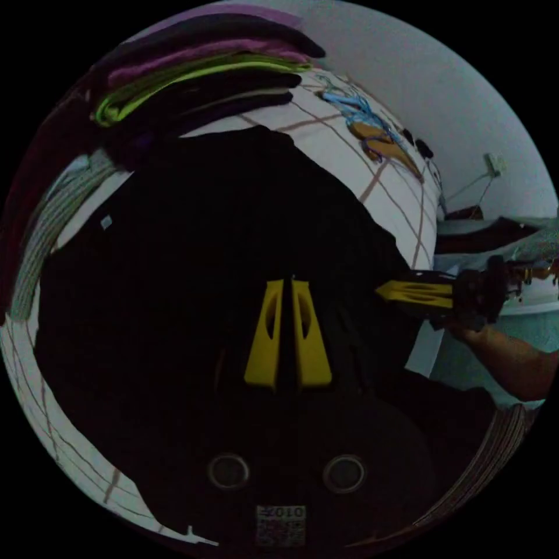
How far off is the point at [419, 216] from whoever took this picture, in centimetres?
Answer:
42.3
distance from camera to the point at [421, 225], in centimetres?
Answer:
41.7
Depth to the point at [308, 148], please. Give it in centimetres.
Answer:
26.8
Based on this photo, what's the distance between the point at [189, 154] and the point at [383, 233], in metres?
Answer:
0.372
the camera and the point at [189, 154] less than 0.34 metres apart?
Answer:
yes
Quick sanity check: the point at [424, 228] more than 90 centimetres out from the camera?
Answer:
no
